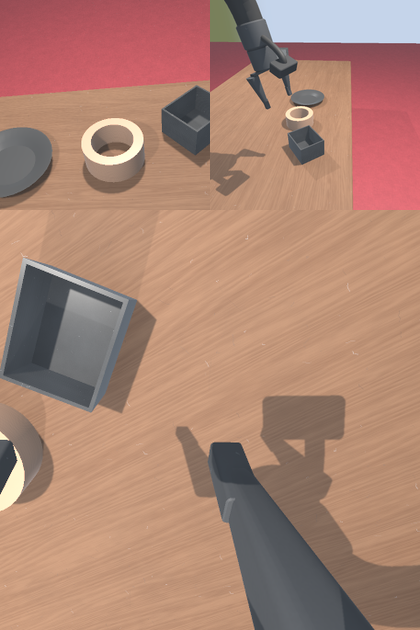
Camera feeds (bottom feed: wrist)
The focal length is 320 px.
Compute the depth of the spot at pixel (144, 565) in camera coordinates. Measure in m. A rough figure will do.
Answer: Approximately 0.40 m
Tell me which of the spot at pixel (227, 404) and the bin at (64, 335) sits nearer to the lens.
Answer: The bin at (64, 335)
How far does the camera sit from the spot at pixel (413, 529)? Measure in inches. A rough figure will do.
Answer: Approximately 16 in
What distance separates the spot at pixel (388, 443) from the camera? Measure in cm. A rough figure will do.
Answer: Approximately 37 cm
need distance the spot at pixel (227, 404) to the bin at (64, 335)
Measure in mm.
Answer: Approximately 175 mm
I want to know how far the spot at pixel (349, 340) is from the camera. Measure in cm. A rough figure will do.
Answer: Approximately 33 cm
